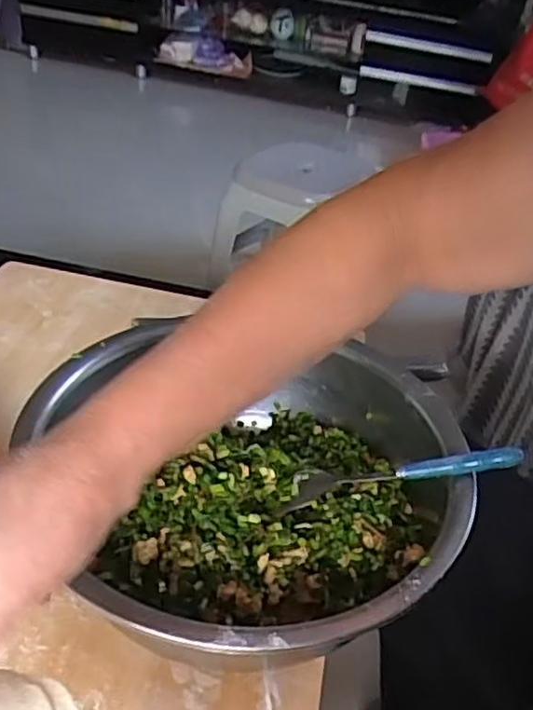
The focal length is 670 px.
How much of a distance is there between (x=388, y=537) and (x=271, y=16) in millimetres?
2405

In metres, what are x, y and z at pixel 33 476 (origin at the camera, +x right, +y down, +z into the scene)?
(-0.087, 0.046, 0.256)

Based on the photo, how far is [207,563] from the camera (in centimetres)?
39.2

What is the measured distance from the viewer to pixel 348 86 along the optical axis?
7.972ft

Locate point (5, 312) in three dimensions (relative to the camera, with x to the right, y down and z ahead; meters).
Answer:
(-0.257, -0.042, 0.682)

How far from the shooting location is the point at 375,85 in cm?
254.2

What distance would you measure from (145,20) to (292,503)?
2527 millimetres

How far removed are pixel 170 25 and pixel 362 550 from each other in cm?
256.7

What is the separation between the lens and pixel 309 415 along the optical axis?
551mm

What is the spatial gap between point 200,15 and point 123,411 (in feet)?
8.409

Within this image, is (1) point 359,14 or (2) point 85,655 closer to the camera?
(2) point 85,655

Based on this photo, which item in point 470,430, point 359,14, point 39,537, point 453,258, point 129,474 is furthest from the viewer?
point 359,14

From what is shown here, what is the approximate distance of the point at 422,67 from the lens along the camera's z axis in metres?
2.549

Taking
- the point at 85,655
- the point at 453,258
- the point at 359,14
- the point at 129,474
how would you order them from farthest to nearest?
the point at 359,14 > the point at 85,655 > the point at 453,258 > the point at 129,474

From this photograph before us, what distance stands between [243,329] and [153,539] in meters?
0.156

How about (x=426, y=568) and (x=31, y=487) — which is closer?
(x=31, y=487)

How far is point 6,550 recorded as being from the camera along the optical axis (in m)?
0.245

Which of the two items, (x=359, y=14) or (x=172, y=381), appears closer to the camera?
(x=172, y=381)

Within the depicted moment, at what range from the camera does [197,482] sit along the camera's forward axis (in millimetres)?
424

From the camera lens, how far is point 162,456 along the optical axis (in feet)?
0.958

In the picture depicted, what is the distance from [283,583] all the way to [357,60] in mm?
2317

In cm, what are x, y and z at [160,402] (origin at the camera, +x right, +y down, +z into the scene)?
(-4.5, 2.0, 28.9)

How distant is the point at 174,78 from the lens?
268.5cm
